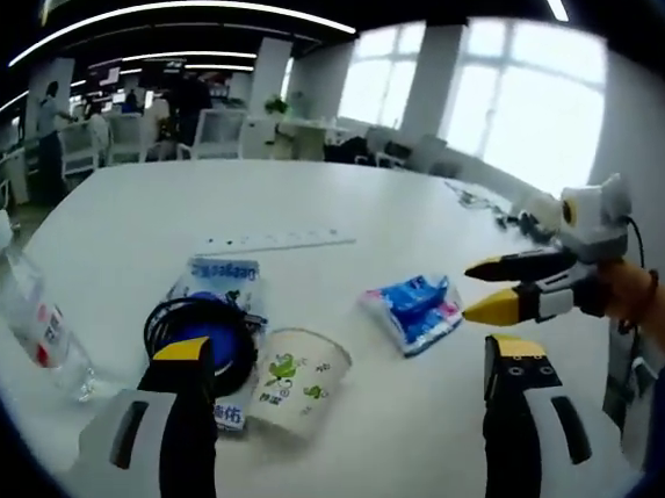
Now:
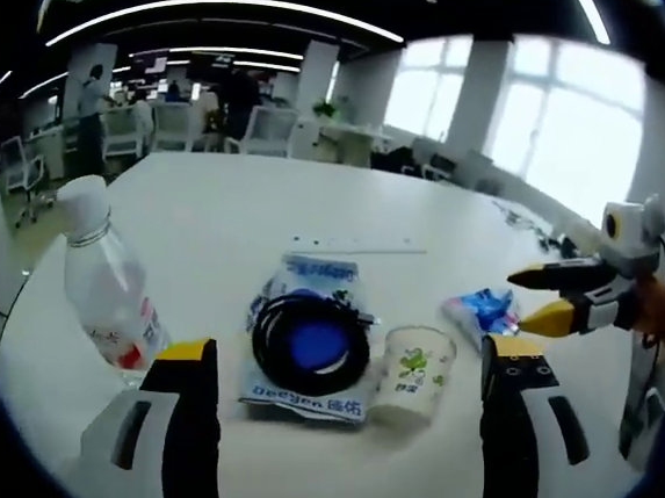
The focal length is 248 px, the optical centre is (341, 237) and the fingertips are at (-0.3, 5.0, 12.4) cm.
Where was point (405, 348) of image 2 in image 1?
[276, 353]
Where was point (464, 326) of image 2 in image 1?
[383, 321]
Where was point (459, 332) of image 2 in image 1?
[377, 328]
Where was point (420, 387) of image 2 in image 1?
[285, 399]
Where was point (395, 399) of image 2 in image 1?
[258, 411]
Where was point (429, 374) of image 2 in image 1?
[299, 384]
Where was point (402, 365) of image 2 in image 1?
[270, 372]
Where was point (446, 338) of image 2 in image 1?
[329, 343]
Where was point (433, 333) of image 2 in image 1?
[312, 337]
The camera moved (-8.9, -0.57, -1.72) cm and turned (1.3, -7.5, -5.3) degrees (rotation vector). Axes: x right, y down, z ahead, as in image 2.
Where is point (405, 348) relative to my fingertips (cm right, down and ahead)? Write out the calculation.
Match in image 1: (276, 353)
Lens distortion: too large to triangulate
Depth by eye ≈ 18.8 cm
Right of the camera ≈ 5.4 cm
Down from the camera ≈ 9.4 cm
From the fingertips = (right, down, depth) − fingertips = (5.4, 9.4, 18.8) − (-0.3, 5.0, 12.4) = (5.7, 4.4, 6.4) cm
Would closing now pinch that exact spot? no
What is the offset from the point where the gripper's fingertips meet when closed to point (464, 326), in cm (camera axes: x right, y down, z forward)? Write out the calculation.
Match in image 1: (383, 321)
Lens distortion: too large to triangulate
Depth by eye ≈ 28.7 cm
Right of the camera ≈ 16.6 cm
Down from the camera ≈ 12.0 cm
From the fingertips = (right, down, depth) − fingertips = (16.6, 12.0, 28.7) − (-0.3, 5.0, 12.4) = (16.9, 7.0, 16.3) cm
Would closing now pinch that exact spot? no
